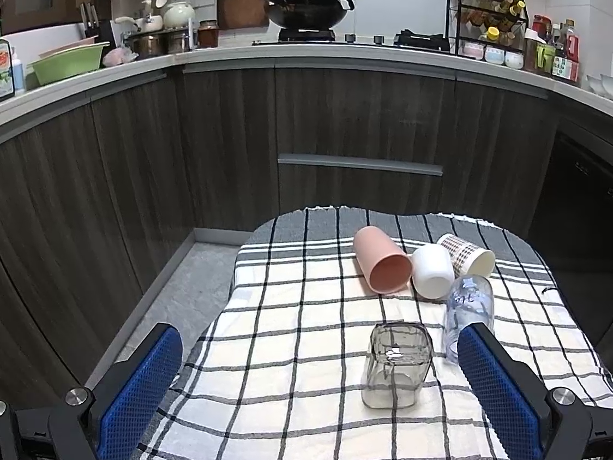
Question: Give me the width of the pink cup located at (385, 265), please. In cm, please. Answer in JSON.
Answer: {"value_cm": 6.8}

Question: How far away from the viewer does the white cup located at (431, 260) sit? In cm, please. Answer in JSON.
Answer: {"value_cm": 49.3}

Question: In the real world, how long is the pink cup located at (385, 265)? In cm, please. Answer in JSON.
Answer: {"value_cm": 12.0}

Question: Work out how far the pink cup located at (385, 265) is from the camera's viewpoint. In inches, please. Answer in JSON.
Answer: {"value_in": 21.0}

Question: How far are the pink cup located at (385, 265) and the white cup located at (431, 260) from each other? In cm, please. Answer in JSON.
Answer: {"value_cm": 7.7}

